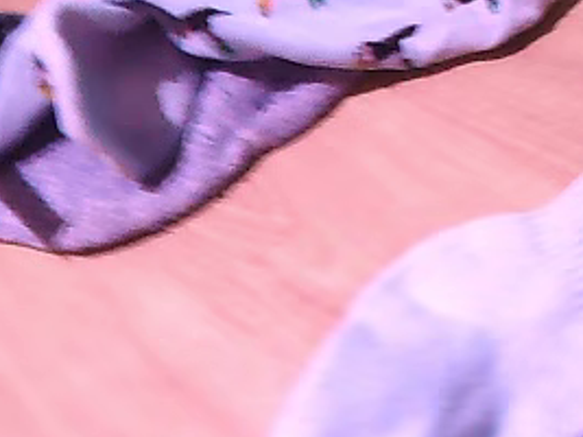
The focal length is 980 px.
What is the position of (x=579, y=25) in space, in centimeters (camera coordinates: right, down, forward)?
(9.7, -6.6, 33.2)

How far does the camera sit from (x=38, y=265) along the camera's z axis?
367 millimetres

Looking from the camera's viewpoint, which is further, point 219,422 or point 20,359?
point 20,359

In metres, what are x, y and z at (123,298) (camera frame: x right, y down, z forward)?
(-0.055, 0.027, 0.341)

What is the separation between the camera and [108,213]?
35.3 centimetres

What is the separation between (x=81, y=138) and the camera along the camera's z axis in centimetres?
33.8

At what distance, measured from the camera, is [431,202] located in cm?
31.3

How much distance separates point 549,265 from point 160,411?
0.126m

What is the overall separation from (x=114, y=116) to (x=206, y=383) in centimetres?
9.6

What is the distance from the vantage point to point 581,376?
9.87 inches

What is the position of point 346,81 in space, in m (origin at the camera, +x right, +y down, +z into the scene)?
(0.019, -0.047, 0.352)

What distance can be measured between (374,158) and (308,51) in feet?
0.140

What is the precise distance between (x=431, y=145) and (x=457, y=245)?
0.049 m

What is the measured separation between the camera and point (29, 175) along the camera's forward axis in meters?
0.383

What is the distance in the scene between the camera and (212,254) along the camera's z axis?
337 millimetres

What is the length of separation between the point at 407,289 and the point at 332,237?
4.2 cm

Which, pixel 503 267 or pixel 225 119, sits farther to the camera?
pixel 225 119

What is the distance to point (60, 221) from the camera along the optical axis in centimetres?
36.2

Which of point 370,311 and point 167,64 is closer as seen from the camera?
point 370,311

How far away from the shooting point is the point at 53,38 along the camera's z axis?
1.076 feet

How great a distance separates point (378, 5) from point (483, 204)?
0.086 meters
